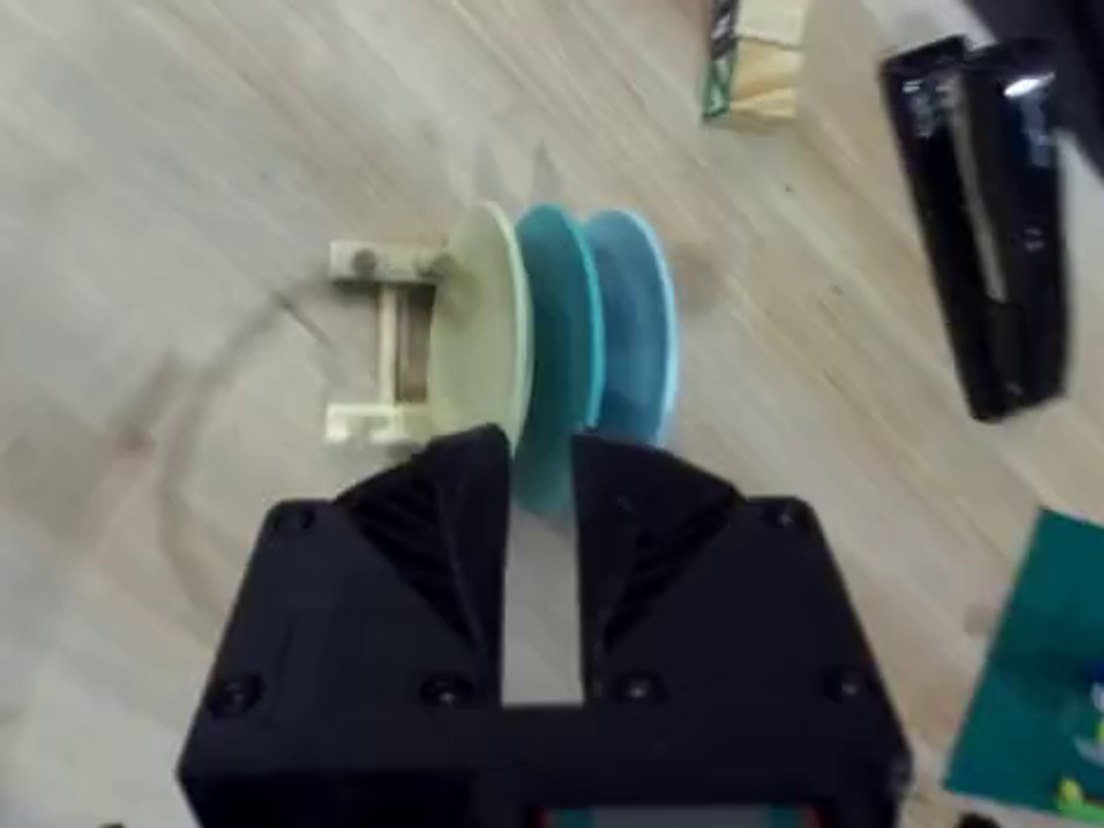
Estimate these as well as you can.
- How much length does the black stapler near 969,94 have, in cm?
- 17.0 cm
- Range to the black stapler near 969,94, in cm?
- 35.9 cm
